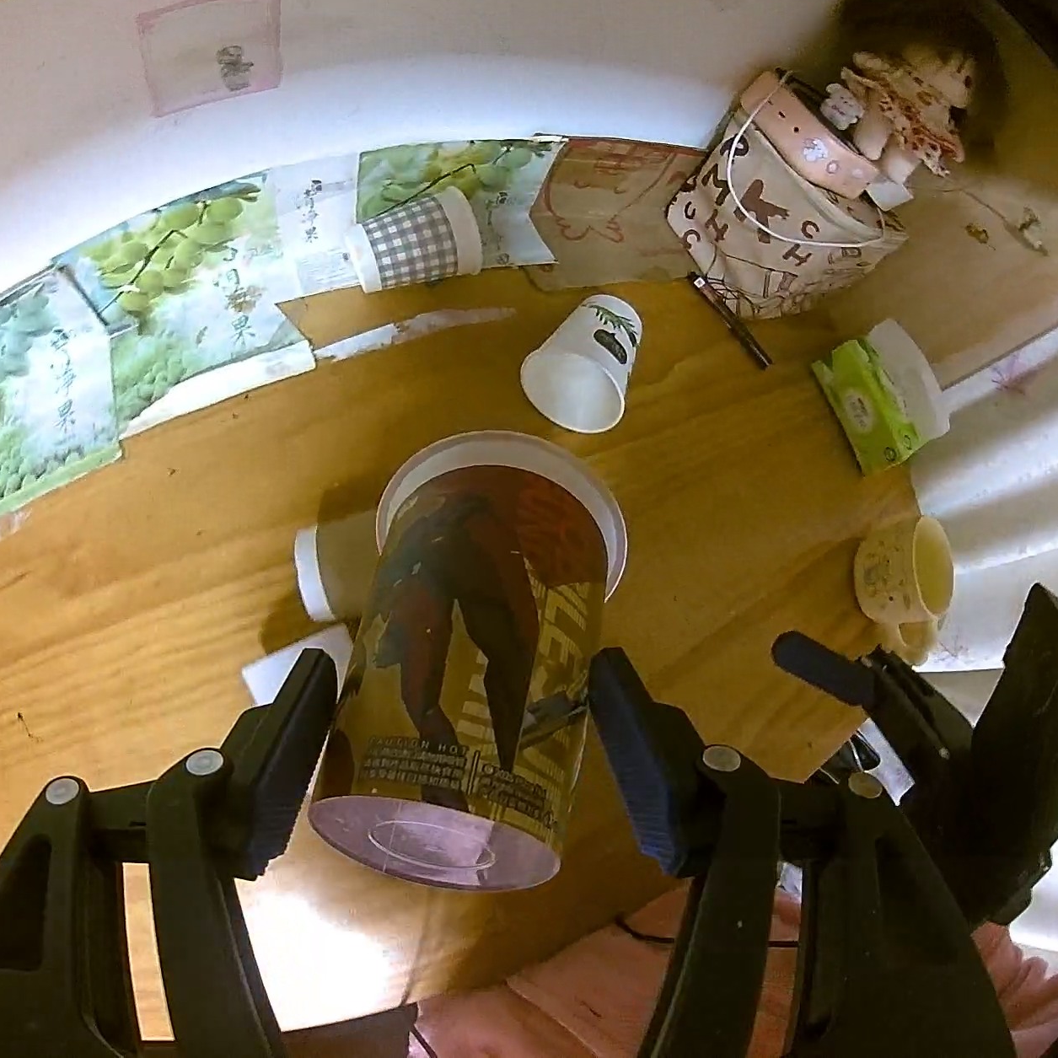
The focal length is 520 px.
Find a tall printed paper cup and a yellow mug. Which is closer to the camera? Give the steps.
Tall printed paper cup: pixel (449, 770), depth ≈ 8.9 cm
Yellow mug: pixel (904, 565), depth ≈ 31.9 cm
Compare the depths: 8.9 < 31.9
Answer: tall printed paper cup
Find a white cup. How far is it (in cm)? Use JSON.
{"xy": [576, 378], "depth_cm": 31.7}
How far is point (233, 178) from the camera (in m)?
0.249
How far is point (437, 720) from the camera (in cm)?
9.5
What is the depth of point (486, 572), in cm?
11.8
